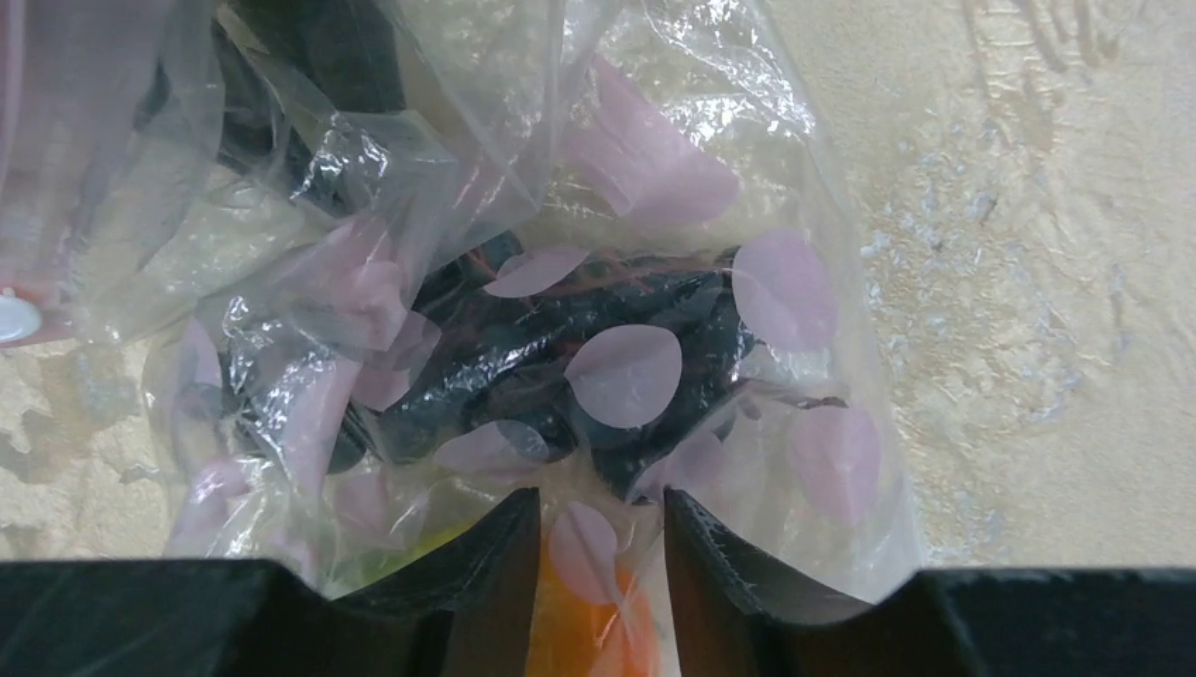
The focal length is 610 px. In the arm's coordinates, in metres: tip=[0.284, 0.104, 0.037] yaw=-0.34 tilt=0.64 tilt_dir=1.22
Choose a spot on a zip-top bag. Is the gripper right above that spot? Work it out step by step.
Zip-top bag: at (663, 155)
Spot straight below the gripper: (599, 497)
Error right in the picture ≈ 0.016 m
Error up in the picture ≈ 0.083 m
Picture right, in the arm's axes = (cos(yaw), sin(yaw)) = (cos(-0.34), sin(-0.34)) = (0.943, -0.333)
Picture up, in the arm's axes = (-sin(yaw), cos(yaw)) = (0.333, 0.943)
Move = error right × picture right + error up × picture up = 0.016 × (0.943, -0.333) + 0.083 × (0.333, 0.943) = (0.043, 0.073) m
Target = tip + move = (0.284, 0.104) + (0.043, 0.073) = (0.327, 0.177) m
Distance to move = √(0.043² + 0.073²) = 0.085 m
Lined up (within 0.02 m)? 0.085 ≥ 0.02, so no
